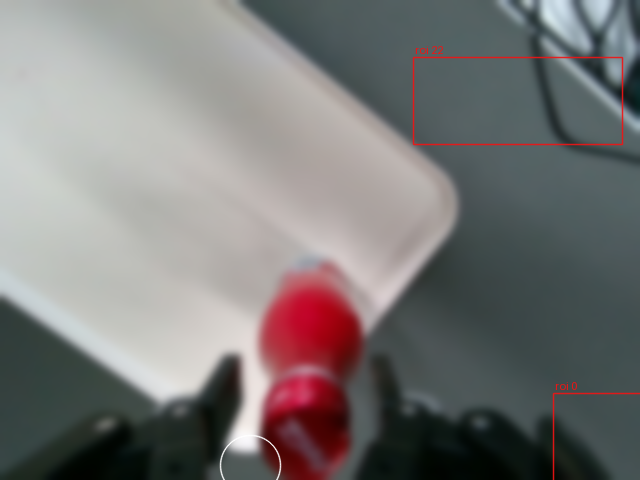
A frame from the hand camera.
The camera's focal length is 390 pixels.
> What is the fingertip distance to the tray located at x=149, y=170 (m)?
0.19 meters
